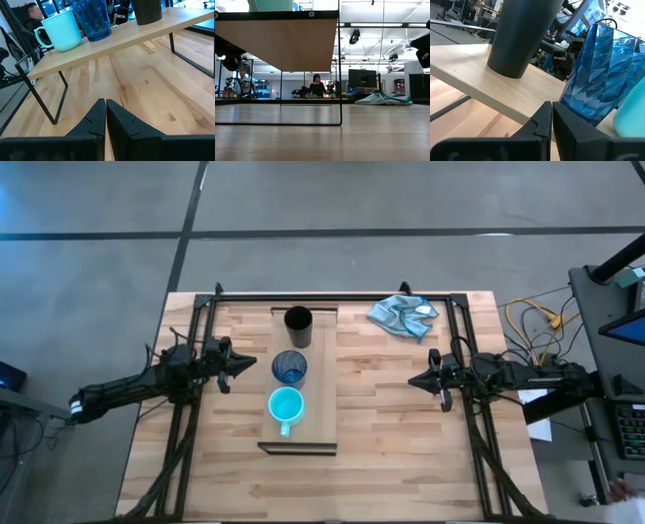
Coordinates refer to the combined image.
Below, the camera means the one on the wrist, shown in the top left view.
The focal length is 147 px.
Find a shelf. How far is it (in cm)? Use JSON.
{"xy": [132, 40], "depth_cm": 28.3}
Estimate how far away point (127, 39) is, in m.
0.294
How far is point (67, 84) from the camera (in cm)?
57.1
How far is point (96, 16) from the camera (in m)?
0.344
